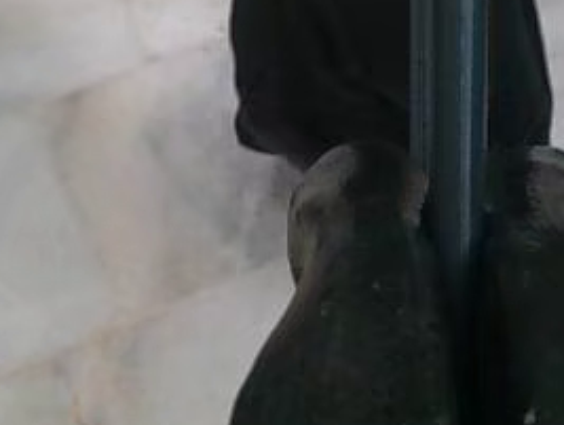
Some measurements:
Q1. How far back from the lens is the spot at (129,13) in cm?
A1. approx. 90 cm

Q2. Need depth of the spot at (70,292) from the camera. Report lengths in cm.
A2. approx. 83 cm

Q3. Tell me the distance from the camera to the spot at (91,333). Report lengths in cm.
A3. approx. 82 cm

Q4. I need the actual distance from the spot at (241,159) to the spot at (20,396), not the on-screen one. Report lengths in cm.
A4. approx. 29 cm

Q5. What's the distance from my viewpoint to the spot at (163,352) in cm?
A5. approx. 80 cm

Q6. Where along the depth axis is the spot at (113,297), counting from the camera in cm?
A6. approx. 82 cm

